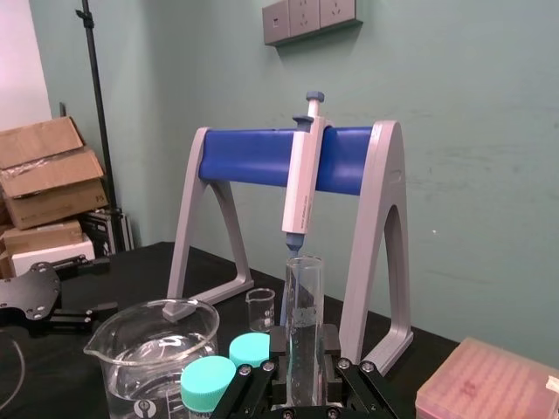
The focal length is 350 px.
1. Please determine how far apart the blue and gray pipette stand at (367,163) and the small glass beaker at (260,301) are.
240 mm
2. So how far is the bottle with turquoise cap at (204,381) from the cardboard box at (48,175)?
1749 mm
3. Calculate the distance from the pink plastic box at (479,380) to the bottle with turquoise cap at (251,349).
211 mm
